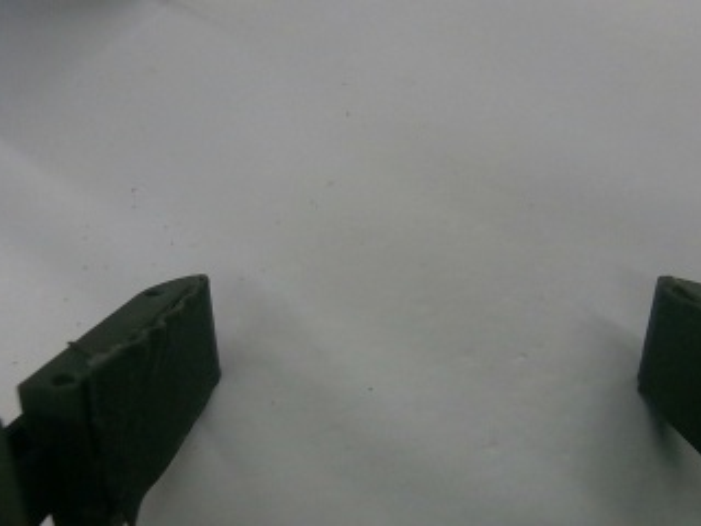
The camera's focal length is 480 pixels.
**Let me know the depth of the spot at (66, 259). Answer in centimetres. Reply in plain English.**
It's about 12.2 cm away.

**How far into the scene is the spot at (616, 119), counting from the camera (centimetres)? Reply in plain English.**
Depth: 13.2 cm.

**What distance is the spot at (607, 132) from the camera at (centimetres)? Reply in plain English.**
Around 13.0 cm.

